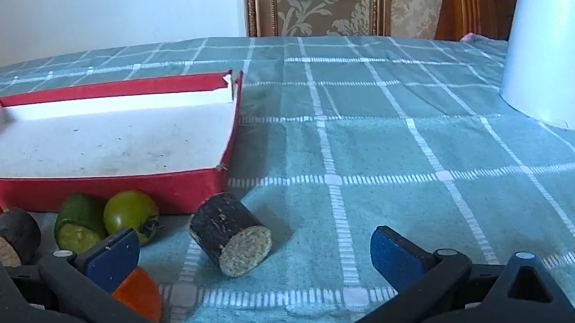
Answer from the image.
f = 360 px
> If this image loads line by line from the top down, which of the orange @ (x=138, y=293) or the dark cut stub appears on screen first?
The dark cut stub.
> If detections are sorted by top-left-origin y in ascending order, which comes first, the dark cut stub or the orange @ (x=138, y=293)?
The dark cut stub.
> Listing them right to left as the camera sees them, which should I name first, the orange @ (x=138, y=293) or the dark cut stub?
The dark cut stub.
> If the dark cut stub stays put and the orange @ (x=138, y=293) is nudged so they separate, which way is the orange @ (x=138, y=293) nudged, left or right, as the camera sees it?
Left.
